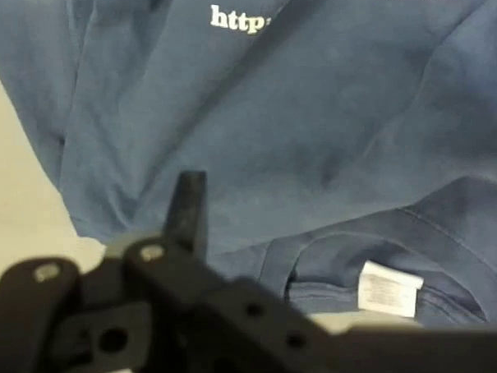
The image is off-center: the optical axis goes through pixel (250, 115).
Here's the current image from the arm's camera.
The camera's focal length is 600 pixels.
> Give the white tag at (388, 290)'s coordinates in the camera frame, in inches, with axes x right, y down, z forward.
(3.4, 4.2, 14.5)
